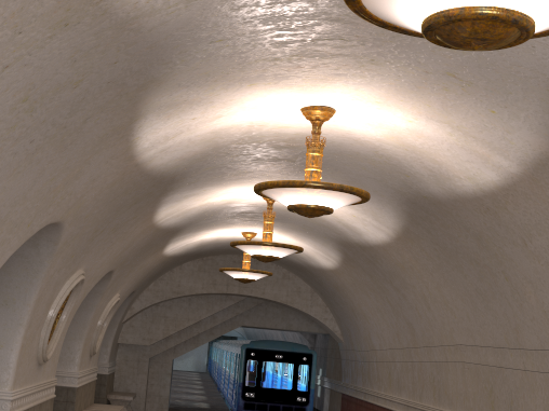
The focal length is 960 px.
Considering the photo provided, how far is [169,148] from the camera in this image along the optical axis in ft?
29.0

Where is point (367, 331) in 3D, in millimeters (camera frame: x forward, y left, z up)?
(19199, -1857, -2526)

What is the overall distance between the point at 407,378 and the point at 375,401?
9.39 ft

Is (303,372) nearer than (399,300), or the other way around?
(399,300)

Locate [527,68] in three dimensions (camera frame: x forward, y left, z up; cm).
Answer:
(630, -162, 88)

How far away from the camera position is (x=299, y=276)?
73.7 ft

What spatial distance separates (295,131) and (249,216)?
21.0 ft

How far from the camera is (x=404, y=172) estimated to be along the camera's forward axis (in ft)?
32.6

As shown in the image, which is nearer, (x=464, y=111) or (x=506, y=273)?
(x=464, y=111)

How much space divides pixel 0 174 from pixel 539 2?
11.9 ft

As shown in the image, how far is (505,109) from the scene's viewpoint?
23.3 ft

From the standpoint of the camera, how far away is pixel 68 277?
1096 cm

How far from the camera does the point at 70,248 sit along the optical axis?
988 cm

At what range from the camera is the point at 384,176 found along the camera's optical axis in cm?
1048

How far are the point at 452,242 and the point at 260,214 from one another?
4820 mm

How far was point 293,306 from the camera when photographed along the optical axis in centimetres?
2259

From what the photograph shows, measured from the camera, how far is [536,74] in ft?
20.7

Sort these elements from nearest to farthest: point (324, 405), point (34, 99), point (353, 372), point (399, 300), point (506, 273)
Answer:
point (34, 99) → point (506, 273) → point (399, 300) → point (353, 372) → point (324, 405)

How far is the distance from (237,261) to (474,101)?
15686 mm

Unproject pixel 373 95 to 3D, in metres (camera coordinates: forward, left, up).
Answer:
(7.82, -0.79, 0.89)

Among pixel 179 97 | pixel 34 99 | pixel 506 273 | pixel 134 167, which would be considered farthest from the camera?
pixel 506 273

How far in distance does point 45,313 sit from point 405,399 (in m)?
7.87

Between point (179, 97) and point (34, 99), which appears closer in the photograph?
point (34, 99)
